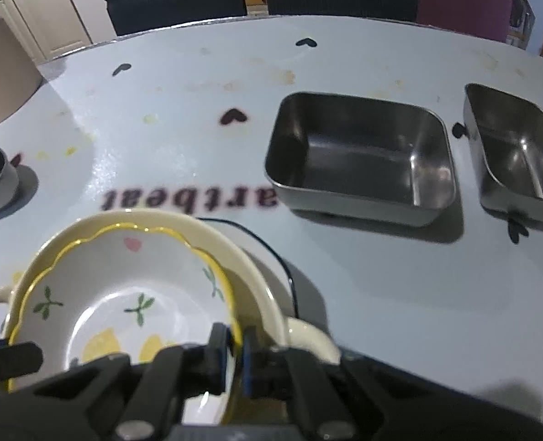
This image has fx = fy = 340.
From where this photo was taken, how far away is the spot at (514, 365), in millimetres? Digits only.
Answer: 184
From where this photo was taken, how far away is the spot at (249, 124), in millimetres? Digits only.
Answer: 324
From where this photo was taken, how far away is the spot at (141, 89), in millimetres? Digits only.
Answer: 383
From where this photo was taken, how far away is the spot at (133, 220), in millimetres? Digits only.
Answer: 181
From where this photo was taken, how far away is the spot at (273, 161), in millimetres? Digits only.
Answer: 242
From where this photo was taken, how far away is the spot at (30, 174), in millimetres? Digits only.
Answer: 326
